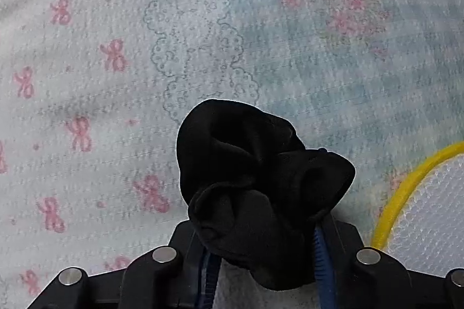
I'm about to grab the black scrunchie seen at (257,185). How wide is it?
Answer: 4.7 centimeters
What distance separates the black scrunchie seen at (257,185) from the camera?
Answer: 9.5 centimeters
